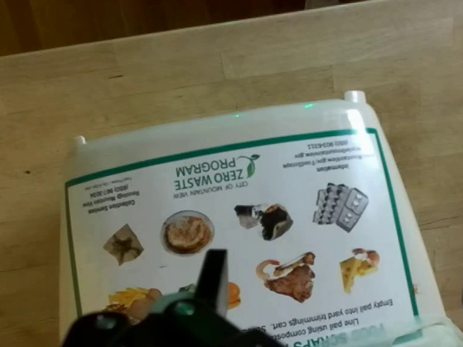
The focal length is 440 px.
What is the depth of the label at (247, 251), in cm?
25.4
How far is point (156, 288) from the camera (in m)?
0.24
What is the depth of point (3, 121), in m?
0.38
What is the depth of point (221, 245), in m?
0.24
